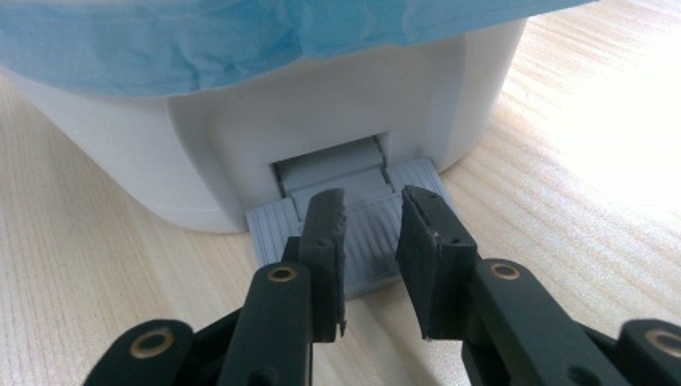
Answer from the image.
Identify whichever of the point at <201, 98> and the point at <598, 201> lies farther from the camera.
The point at <598, 201>
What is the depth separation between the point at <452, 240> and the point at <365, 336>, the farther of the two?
Around 40 mm
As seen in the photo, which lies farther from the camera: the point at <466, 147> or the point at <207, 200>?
The point at <466, 147>
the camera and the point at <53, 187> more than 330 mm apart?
No
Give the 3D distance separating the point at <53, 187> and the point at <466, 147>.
Around 188 mm
